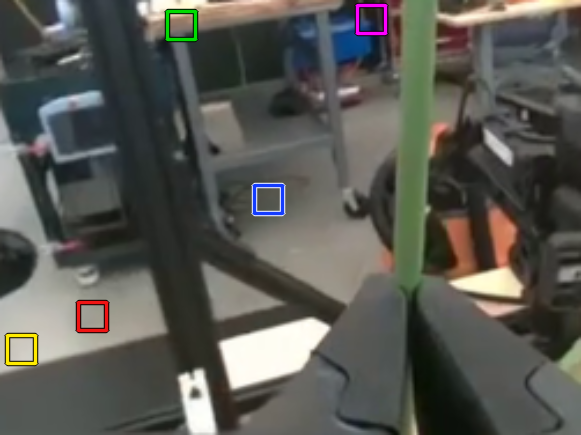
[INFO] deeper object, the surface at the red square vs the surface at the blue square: the surface at the blue square
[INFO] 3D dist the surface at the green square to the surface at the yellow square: 4.0 feet
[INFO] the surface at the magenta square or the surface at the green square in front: the surface at the green square
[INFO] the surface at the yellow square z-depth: 7.4 feet
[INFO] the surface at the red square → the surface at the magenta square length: 8.7 feet
